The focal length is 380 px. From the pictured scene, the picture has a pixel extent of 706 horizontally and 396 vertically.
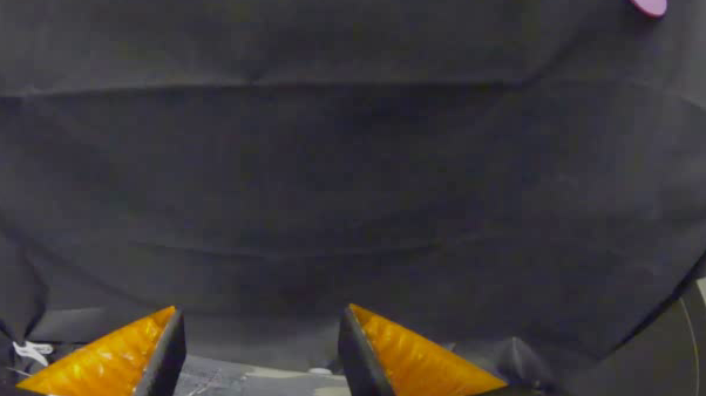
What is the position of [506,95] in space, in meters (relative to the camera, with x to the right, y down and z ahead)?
(0.185, -0.129, 0.401)

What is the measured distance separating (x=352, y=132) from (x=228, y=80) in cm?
14.9

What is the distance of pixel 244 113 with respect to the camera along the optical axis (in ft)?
1.23

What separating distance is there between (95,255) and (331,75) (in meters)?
0.50

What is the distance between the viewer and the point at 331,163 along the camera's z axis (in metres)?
0.43

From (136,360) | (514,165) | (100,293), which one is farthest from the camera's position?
(100,293)

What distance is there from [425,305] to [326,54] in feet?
1.59

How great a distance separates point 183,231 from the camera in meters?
0.49

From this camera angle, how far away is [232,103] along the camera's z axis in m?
0.37

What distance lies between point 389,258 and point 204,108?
0.35 metres

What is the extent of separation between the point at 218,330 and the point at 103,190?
0.31 m

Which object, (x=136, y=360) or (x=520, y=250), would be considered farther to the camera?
(x=520, y=250)

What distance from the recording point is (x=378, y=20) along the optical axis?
1.059ft

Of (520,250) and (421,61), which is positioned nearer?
(421,61)

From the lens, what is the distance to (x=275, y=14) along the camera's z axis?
305mm

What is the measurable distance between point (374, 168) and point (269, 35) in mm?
211

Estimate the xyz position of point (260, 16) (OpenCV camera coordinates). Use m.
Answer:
(-0.078, -0.193, 0.305)

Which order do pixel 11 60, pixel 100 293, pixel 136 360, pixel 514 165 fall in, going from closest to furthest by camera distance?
pixel 136 360, pixel 11 60, pixel 514 165, pixel 100 293

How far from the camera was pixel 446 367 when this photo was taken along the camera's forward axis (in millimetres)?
108

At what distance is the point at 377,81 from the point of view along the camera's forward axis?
0.37 meters

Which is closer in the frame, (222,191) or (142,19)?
(142,19)

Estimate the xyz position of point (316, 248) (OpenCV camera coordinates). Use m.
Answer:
(-0.050, 0.083, 0.528)

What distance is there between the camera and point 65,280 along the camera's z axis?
555 mm
